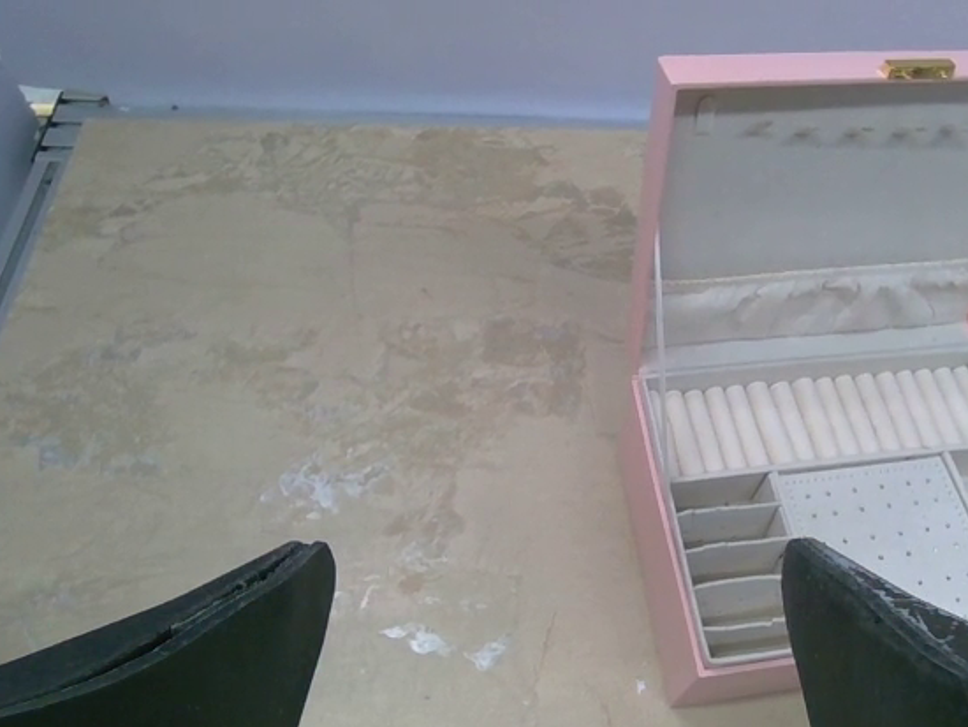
Prompt: Estimate the left/right move needed to align the gripper with the pink box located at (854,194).
Response: 5.6 inches right

Prompt: What's the approach distance from the fingertips to the pink box?
Response: 10.6 inches

